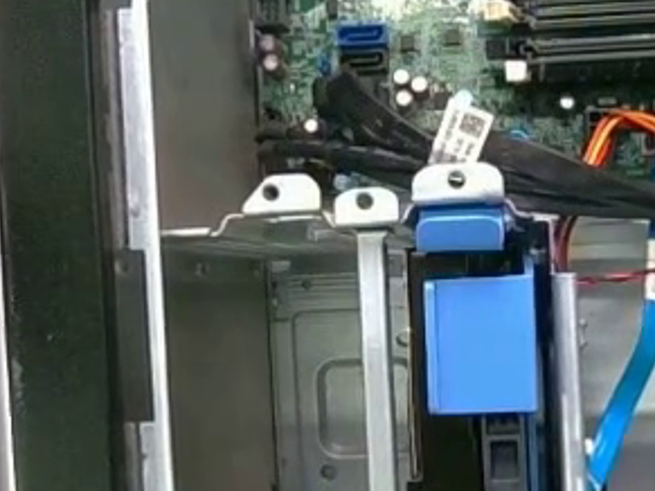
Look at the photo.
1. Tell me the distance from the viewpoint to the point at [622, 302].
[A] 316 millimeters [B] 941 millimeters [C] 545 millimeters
[A]
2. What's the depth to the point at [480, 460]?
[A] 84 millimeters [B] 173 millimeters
[B]
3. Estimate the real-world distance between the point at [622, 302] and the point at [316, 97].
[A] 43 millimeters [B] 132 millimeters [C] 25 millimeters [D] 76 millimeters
[B]
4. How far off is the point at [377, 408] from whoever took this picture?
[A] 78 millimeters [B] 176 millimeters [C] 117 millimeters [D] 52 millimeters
[B]
